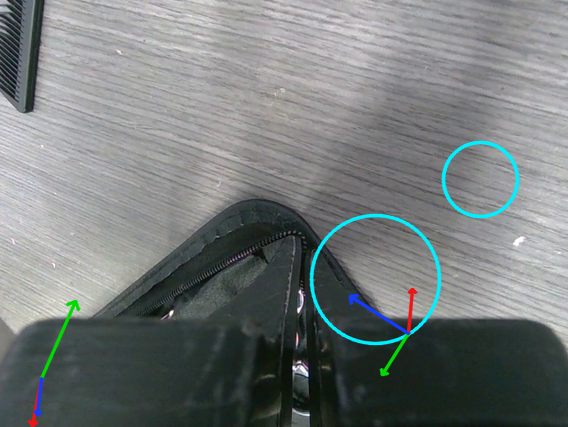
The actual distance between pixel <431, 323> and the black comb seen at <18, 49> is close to 21.5 centimetres.
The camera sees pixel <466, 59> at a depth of 10.5 centimetres.
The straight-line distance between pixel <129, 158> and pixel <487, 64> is 14.9 centimetres.
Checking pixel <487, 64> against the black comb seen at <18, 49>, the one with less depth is pixel <487, 64>.
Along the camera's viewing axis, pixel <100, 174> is 19.2 centimetres out.
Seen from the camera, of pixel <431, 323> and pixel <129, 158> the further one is pixel <129, 158>.
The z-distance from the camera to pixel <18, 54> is 18.2 centimetres.
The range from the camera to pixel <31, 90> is 18.9 centimetres.
